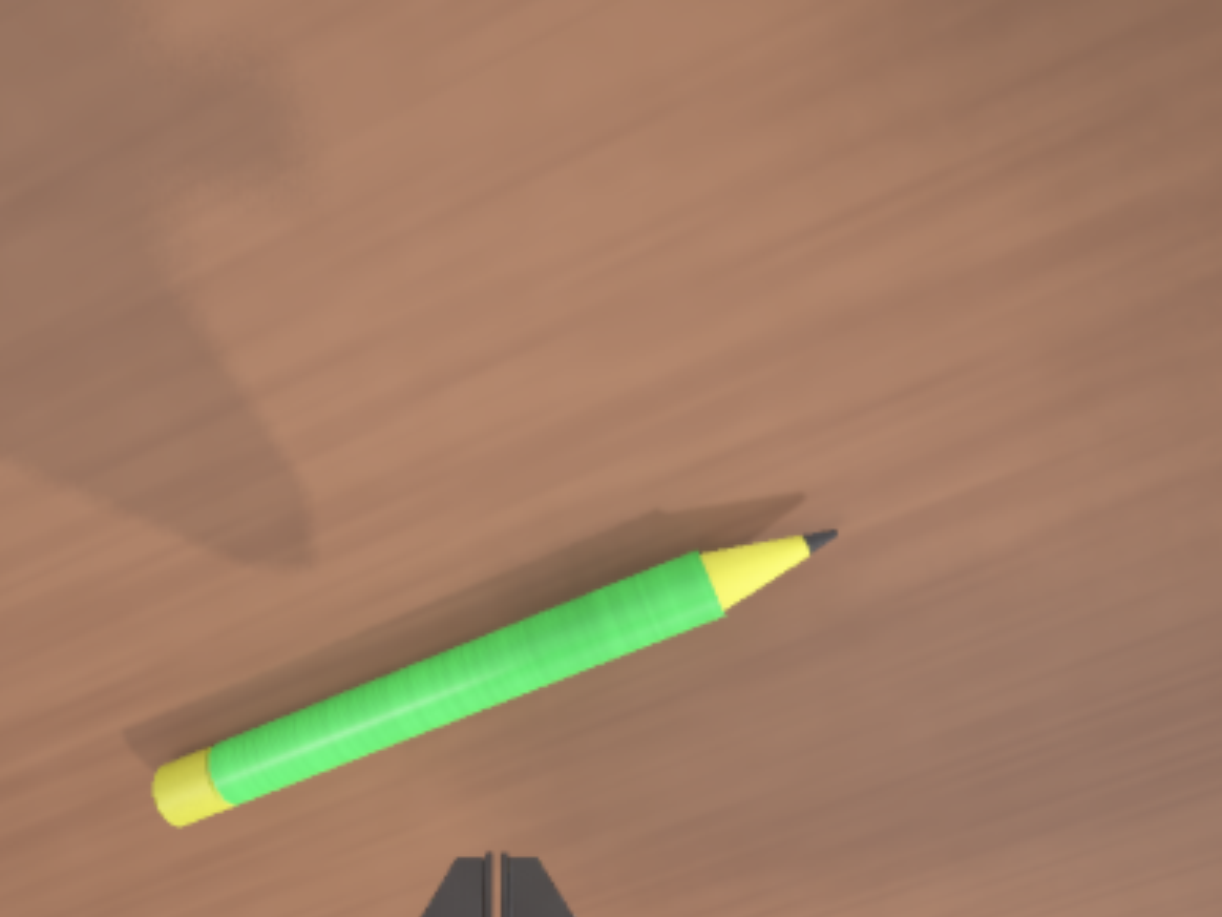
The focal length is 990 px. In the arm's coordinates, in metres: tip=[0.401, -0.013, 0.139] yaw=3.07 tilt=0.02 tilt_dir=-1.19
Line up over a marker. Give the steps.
Marker: at (473, 675)
Going straight down, the gripper lands at: (497, 698)
Error right in the image ≈ -0.004 m
Error up in the image ≈ 0.011 m
Image right, in the arm's axes = (cos(yaw), sin(yaw)) = (cos(3.07), sin(3.07)) = (-0.997, 0.072)
Image up, in the arm's axes = (-sin(yaw), cos(yaw)) = (-0.072, -0.997)
Move = error right × image right + error up × image up = -0.004 × (-0.997, 0.072) + 0.011 × (-0.072, -0.997) = (0.003, -0.011) m
New position = tip + move = (0.401, -0.013) + (0.003, -0.011) = (0.404, -0.024) m
Length of the move = √(0.003² + (-0.011)²) = 0.011 m
Lined up before the move (within 0.02 m)? 0.011 < 0.02, so yes
